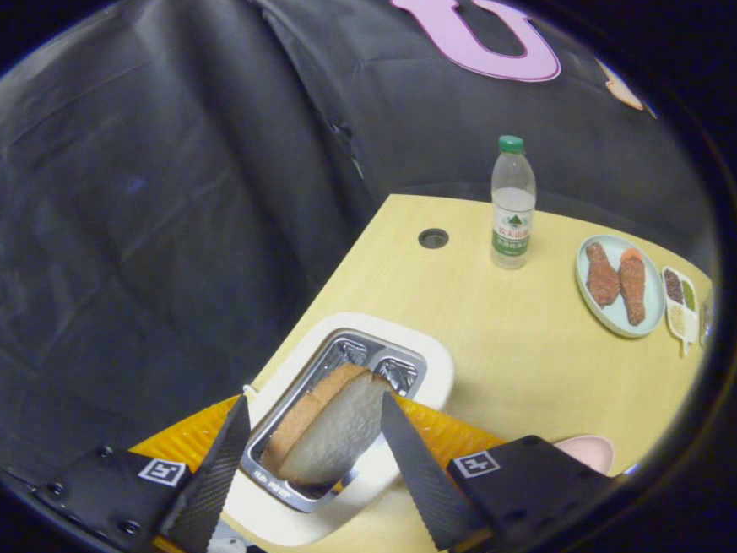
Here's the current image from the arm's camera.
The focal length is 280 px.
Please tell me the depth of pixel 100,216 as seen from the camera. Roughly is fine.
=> Around 0.30 meters
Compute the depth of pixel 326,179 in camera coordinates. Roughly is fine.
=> Around 0.63 meters
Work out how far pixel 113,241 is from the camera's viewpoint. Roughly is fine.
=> Around 0.33 meters
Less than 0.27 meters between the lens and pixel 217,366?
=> Nope
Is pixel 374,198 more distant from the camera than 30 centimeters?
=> Yep
